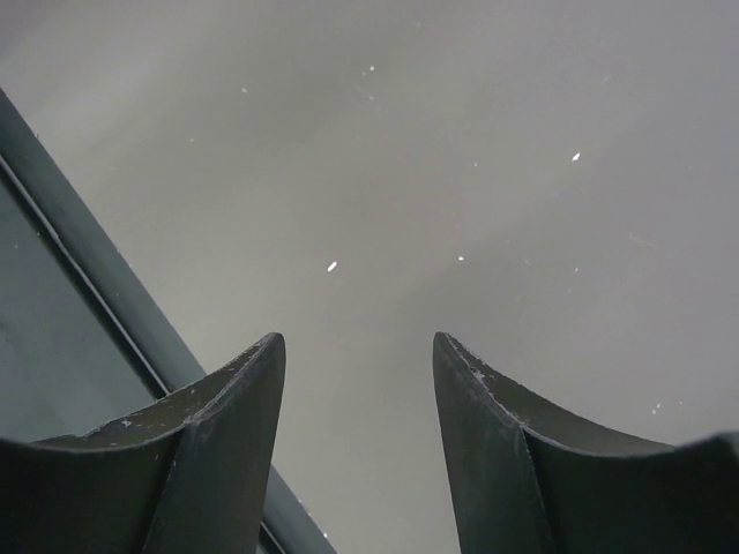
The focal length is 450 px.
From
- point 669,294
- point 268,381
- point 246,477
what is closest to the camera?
point 246,477

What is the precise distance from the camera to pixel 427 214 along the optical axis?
0.318 metres

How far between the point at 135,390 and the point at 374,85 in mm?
277

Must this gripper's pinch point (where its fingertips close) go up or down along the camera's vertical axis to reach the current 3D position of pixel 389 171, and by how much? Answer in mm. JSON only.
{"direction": "up", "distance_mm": 97}

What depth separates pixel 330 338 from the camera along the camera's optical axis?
320mm

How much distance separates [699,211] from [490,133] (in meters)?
0.154

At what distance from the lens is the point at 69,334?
12.77 inches

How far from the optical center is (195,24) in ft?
1.068

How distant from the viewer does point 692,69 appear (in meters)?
0.311

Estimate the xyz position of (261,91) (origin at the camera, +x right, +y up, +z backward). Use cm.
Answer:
(-7.7, 13.6, -32.3)

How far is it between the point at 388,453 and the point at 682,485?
29.7 cm

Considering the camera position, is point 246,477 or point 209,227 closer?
point 246,477

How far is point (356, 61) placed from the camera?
12.63 inches

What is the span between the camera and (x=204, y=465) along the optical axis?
0.073 metres

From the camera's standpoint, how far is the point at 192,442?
0.069m

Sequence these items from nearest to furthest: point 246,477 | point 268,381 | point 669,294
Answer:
1. point 246,477
2. point 268,381
3. point 669,294

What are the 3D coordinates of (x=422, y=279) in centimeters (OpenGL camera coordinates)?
(3.7, 0.1, -31.7)

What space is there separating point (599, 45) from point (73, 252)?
1.343 ft

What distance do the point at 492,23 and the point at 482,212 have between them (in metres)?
0.135

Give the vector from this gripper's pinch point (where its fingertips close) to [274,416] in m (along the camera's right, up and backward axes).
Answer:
(-0.023, -0.018, 0.021)

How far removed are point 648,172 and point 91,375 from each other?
1.378 feet

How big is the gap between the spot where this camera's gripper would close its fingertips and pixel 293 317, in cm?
17.9

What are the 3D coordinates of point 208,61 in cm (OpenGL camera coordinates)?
(-11.7, 15.9, -32.5)

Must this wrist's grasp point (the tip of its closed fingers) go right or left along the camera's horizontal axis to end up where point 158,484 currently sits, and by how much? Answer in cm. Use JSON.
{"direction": "left", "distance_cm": 2.3}

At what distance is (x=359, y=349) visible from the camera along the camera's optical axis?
31.9 cm

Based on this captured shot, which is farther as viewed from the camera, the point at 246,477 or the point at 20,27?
the point at 20,27

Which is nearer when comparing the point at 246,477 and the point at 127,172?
the point at 246,477
